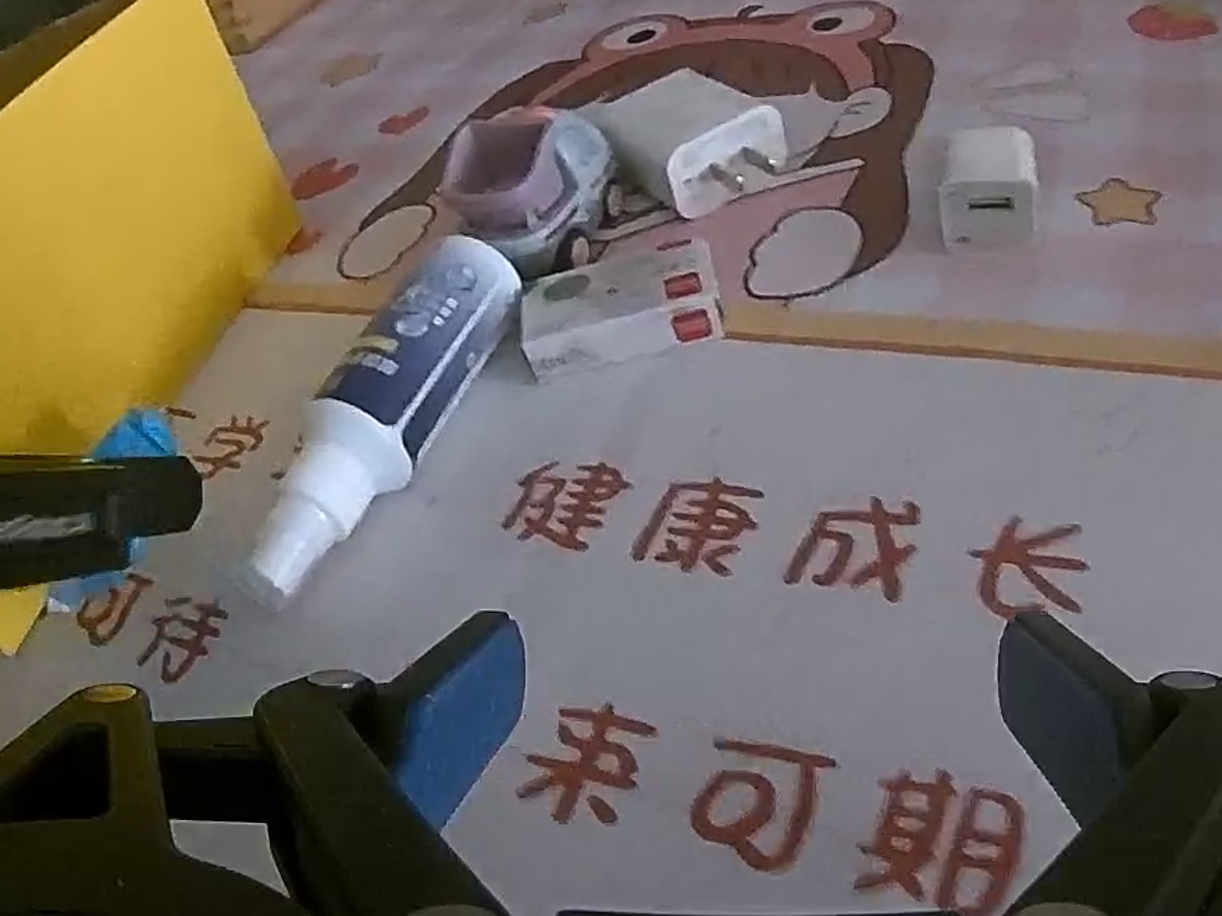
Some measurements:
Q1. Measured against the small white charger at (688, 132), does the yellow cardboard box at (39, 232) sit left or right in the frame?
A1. left

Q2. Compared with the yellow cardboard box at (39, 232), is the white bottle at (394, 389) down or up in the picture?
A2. down

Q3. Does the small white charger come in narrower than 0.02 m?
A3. no

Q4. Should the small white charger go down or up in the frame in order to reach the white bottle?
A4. down

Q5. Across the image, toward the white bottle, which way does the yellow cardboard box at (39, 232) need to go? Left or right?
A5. right

